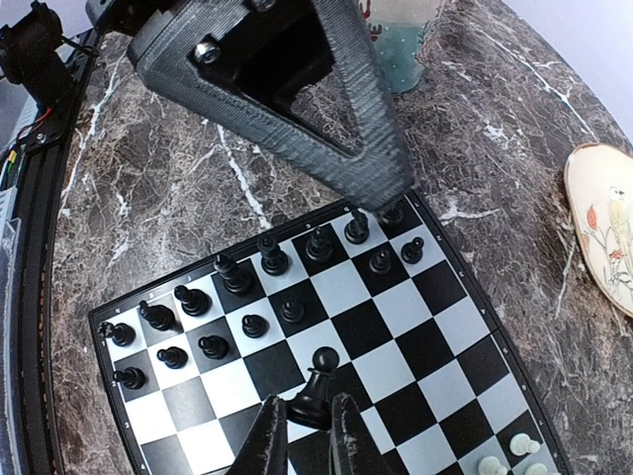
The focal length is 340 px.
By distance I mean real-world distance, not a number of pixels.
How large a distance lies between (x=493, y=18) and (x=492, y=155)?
32.3 centimetres

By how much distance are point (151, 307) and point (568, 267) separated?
33.8 centimetres

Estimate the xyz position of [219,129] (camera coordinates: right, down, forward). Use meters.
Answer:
(-0.087, -0.107, 0.315)

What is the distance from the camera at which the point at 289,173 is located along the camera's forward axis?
0.944ft

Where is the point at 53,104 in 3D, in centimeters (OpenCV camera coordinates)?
(-34.0, -18.0, 34.3)

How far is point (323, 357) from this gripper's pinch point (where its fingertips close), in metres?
0.018

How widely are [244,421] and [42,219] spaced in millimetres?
289

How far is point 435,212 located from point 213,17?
235mm

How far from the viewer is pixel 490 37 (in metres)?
0.384

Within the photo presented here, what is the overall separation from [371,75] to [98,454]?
0.973 feet

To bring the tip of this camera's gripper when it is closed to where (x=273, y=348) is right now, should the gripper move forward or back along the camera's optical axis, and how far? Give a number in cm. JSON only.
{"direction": "forward", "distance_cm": 11.7}

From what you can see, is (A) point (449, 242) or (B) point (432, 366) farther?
(A) point (449, 242)

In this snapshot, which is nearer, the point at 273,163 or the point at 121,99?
the point at 273,163

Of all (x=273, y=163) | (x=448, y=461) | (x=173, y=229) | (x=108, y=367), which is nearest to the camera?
(x=448, y=461)

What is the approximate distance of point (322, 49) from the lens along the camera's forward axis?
11.5 cm

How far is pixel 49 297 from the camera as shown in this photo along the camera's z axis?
24.7cm

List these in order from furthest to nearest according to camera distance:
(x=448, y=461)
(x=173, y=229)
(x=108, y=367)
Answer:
1. (x=173, y=229)
2. (x=108, y=367)
3. (x=448, y=461)

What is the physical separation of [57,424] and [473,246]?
0.375 meters

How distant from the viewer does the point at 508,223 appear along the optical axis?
260 millimetres

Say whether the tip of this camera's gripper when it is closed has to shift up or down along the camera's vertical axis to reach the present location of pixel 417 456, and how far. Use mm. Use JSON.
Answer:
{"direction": "down", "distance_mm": 86}

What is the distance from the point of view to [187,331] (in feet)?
0.712

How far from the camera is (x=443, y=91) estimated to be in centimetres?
33.0

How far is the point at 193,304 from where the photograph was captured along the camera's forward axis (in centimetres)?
21.4

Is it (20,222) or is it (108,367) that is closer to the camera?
(108,367)

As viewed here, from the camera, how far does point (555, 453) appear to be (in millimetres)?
164

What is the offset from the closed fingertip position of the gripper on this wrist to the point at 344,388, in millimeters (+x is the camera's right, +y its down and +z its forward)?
(23, 42, 105)

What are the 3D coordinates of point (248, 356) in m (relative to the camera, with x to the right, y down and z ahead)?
(-0.038, 0.077, 0.209)
